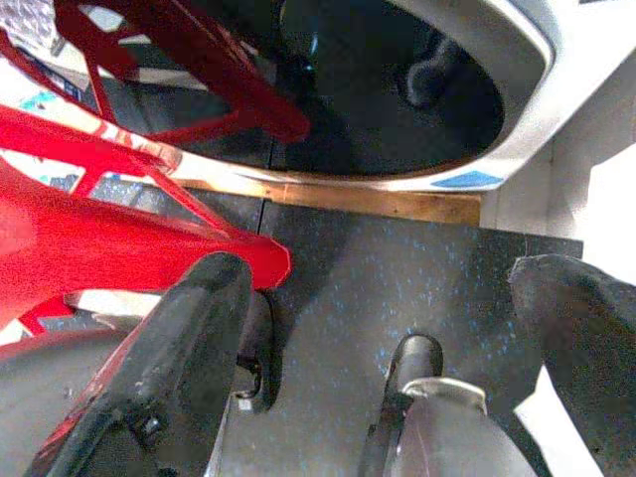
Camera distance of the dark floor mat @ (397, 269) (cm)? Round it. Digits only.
60
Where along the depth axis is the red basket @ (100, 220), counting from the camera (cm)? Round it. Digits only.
33
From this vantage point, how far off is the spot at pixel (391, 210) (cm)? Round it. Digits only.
66
